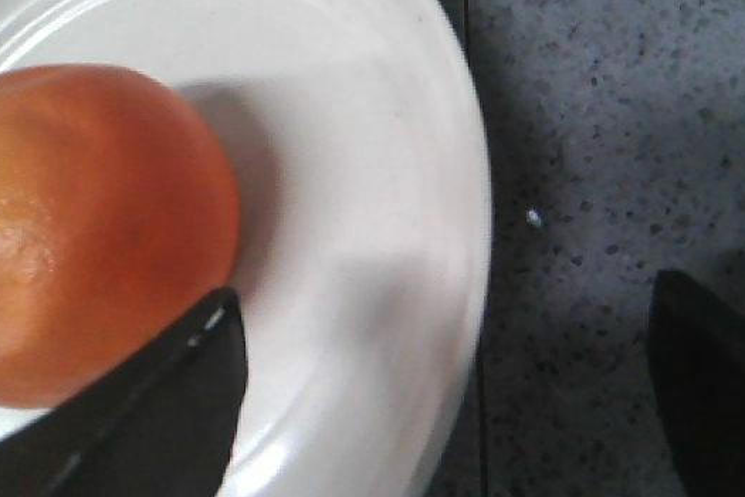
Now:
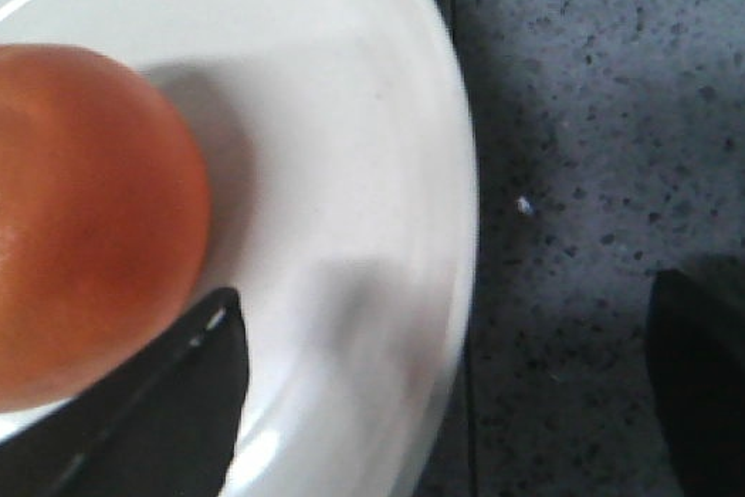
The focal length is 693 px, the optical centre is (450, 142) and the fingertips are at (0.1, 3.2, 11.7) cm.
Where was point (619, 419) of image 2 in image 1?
[622, 418]
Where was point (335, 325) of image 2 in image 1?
[355, 327]
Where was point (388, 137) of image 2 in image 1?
[405, 152]
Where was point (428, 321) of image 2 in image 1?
[443, 323]
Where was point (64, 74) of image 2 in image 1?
[110, 91]
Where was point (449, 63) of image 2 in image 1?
[464, 84]
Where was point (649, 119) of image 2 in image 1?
[650, 138]
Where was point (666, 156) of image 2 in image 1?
[666, 172]
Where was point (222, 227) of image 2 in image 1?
[249, 236]
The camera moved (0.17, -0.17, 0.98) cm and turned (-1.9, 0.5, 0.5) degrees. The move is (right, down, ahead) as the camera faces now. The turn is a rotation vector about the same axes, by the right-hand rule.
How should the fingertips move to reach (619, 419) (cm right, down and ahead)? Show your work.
Match in image 1: (622, 418)
Lens distortion: small
Corrected for the turn = (622, 418) rotated by (1.9, -0.5, -0.5) degrees = (616, 390)
Disparity in y = 390 - 419 = -29 px
Pixels from centre = 390 - 142 = 248 px
Depth = (focal length * move down - pixels from centre * move ahead) / disparity = (693 * (-0.17) - 248 * 0.98) / (-29) = (-117.81 - 243.04) / (-29) = -360.85 / (-29) = 12.4 cm
Right of the camera = (x - centre x) * depth / focal length = (619 - 450) * 12.4 / 693 = 3.0 cm
Down from the camera = (y - centre y) * depth / focal length = (419 - 142) * 12.4 / 693 = 5.0 cm
Offset = (right, down, depth) - fingertips = (3.0, 5.0, 12.4) - (0.1, 3.2, 11.7) = (2.9, 1.8, 0.7) cm
Would closing now pinch that exact spot? no
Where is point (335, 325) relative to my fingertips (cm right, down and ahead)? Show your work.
Match in image 1: (355, 327)
Lens distortion: small
Corrected for the turn = (355, 327) rotated by (1.9, -0.5, -0.5) degrees = (351, 304)
Disparity in y = 304 - 325 = -21 px
Pixels from centre = 304 - 142 = 162 px
Depth = (focal length * move down - pixels from centre * move ahead) / disparity = (693 * (-0.17) - 162 * 0.98) / (-21) = (-117.81 - 158.76) / (-21) = -276.57 / (-21) = 13.2 cm
Right of the camera = (x - centre x) * depth / focal length = (335 - 450) * 13.2 / 693 = -2.2 cm
Down from the camera = (y - centre y) * depth / focal length = (325 - 142) * 13.2 / 693 = 3.5 cm
Offset = (right, down, depth) - fingertips = (-2.2, 3.5, 13.2) - (0.1, 3.2, 11.7) = (-2.3, 0.3, 1.5) cm
Would closing now pinch that exact spot? maybe
